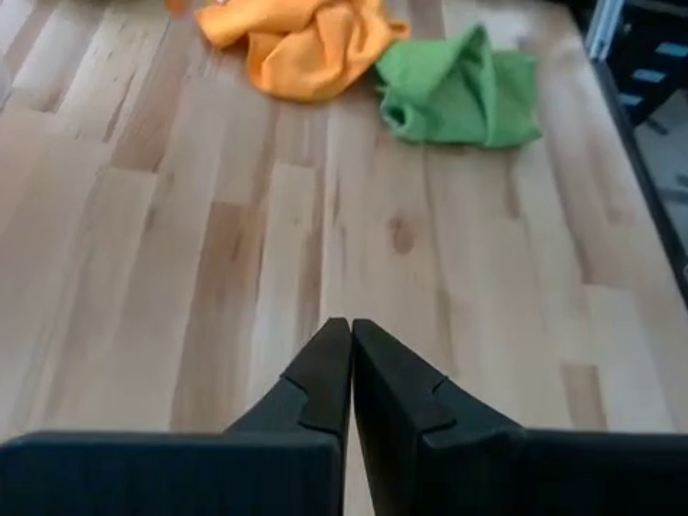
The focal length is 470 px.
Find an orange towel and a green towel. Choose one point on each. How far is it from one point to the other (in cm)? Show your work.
Orange towel: pixel (318, 40), depth ≈ 43.0 cm
Green towel: pixel (459, 91), depth ≈ 42.3 cm
Gap in the image plane ≈ 13.7 cm
Depth gap = 43.0 - 42.3 = 0.7 cm
Total distance = √(gap in the image plane² + depth gap²) = √(13.7² + 0.7²) = 13.7 cm
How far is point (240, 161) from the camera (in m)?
0.383
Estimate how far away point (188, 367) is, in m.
0.293
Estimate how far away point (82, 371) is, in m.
0.280
